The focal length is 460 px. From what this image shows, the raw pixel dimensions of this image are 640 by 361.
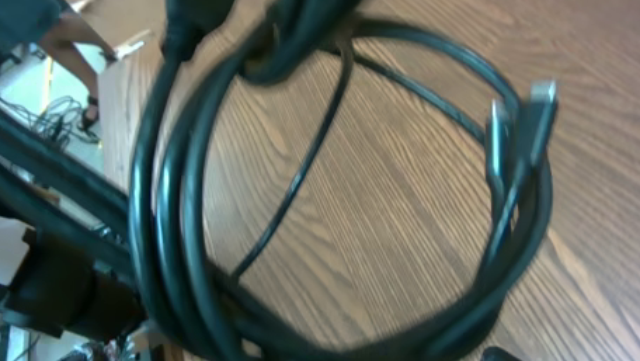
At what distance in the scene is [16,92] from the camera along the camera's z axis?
322.6 centimetres

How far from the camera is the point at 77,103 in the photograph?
2.745 metres

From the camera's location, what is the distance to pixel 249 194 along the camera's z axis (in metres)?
0.520

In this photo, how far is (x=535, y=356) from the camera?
322 mm

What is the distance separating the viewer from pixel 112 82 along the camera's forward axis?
2.650 ft

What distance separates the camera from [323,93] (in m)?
0.562

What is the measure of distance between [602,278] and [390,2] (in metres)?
0.425

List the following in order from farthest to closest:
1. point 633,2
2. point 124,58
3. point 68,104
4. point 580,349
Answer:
point 68,104 → point 124,58 → point 633,2 → point 580,349

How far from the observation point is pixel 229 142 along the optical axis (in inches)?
23.00

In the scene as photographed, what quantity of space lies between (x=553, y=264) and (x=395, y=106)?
233 millimetres

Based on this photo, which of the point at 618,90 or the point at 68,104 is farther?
the point at 68,104

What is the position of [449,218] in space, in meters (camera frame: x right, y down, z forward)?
(0.114, 0.034, 0.406)

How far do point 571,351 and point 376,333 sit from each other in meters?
0.141

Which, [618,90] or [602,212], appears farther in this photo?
[618,90]

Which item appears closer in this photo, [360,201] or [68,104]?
[360,201]

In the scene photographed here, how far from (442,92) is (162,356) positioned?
39.3cm

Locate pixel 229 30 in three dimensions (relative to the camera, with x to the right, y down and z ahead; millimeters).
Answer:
(-146, -241, 738)

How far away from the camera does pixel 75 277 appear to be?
1.213 ft

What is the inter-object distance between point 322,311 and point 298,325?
2.5 cm

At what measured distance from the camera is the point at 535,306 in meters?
0.339

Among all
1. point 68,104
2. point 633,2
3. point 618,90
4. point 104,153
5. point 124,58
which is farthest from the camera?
point 68,104

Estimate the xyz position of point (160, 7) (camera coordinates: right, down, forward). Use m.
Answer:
(-0.290, -0.313, 0.827)

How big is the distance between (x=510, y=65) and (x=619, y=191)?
6.78 inches
